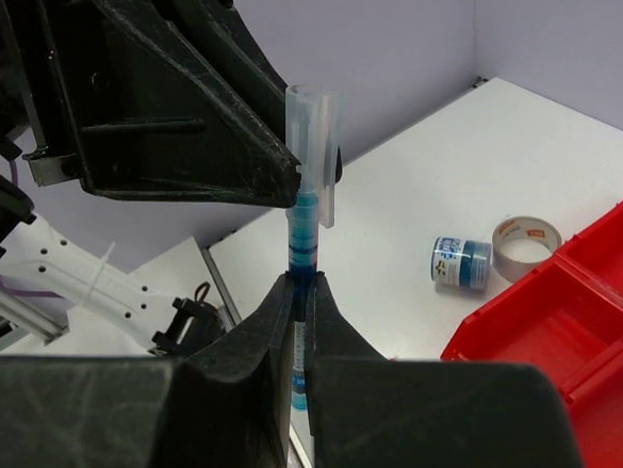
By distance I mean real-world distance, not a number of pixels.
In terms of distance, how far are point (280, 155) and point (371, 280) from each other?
21.33 inches

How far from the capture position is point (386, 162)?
80.4cm

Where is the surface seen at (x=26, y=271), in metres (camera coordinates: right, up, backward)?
(-0.299, -0.039, -0.439)

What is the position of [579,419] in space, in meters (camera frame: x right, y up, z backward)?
(0.284, -0.196, -0.433)

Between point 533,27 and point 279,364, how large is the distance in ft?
2.814

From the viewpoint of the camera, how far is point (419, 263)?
63.5 cm

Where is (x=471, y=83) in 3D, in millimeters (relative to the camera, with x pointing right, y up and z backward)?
(363, 341, -936)

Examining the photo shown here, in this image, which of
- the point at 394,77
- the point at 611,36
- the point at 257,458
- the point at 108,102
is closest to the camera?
the point at 257,458

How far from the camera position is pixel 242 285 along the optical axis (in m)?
0.713

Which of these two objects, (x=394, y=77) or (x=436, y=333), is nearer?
(x=436, y=333)

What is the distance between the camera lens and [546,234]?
0.573 m

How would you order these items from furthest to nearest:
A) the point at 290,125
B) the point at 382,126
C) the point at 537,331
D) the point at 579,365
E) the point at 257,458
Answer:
the point at 382,126
the point at 537,331
the point at 579,365
the point at 290,125
the point at 257,458

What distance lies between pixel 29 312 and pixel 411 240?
66.2cm

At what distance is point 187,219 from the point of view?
801mm

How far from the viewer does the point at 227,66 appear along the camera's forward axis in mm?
138

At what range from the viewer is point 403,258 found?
649mm

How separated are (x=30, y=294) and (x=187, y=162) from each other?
0.740 meters

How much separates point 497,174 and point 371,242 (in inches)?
9.74

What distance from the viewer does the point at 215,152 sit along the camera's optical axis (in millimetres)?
129

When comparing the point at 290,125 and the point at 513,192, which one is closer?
the point at 290,125

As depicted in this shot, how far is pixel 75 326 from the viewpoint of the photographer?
759 mm

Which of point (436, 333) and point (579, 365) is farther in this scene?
point (436, 333)

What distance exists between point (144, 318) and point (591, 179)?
67.4cm
